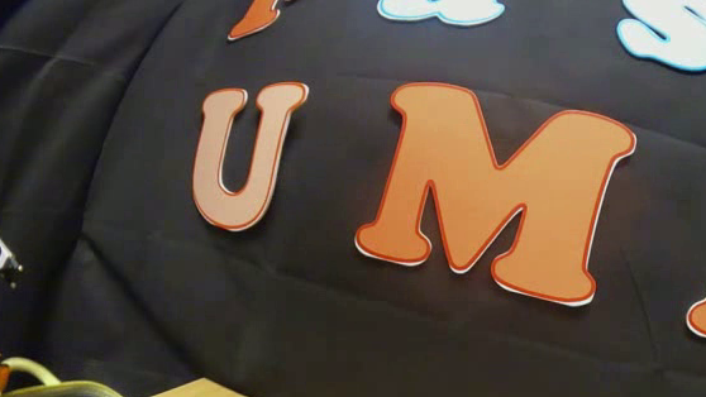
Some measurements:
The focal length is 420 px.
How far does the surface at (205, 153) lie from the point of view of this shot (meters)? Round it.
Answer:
0.80 meters
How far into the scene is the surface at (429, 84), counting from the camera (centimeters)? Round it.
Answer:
62 centimeters
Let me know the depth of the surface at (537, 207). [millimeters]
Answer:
521 millimeters
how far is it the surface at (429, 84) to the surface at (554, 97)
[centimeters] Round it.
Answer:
18 centimeters
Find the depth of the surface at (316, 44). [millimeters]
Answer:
735 millimeters
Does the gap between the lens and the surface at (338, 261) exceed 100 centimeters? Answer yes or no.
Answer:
no
